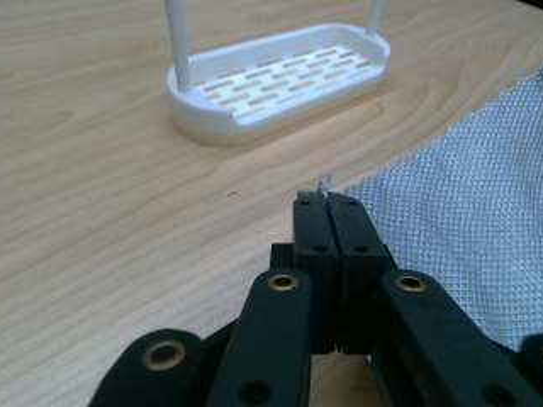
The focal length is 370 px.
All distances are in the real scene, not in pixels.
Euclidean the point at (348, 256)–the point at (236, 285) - 0.089 m
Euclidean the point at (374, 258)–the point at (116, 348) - 0.109 m
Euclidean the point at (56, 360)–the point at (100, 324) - 0.018 m
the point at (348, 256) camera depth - 0.079 m
